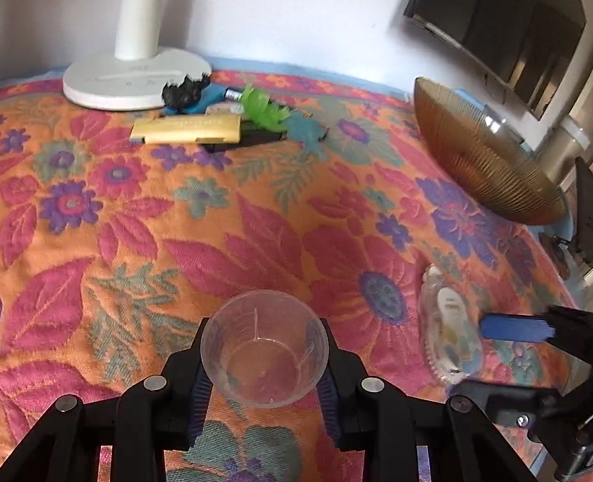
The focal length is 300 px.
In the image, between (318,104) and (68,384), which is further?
(318,104)

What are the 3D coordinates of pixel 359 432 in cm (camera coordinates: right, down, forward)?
(1.7, 4.8, 6.4)

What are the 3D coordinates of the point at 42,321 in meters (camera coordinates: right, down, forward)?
(-0.107, 0.034, 0.091)

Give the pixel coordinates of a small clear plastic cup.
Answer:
(264, 348)

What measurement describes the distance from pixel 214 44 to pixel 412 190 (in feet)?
1.08

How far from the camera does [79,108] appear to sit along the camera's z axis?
0.19 metres

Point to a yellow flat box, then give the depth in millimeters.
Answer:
[186, 129], 182 millimeters

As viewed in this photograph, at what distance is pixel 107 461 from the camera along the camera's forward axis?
0.247ft

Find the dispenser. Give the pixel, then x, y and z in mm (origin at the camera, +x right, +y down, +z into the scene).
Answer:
[448, 327], at (86, 47, 149)

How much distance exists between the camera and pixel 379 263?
0.602ft

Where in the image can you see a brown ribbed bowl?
(482, 155)

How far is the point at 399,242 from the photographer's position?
204 millimetres

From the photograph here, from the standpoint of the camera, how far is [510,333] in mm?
165

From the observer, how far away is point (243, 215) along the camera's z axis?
170mm

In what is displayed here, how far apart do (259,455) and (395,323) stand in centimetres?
10.0

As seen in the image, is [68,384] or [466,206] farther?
[466,206]

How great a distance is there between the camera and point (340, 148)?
265 mm

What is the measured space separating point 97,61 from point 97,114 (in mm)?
101

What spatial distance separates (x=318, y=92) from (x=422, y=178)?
0.17 meters

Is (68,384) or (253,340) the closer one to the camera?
(68,384)

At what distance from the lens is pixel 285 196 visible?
0.637 feet
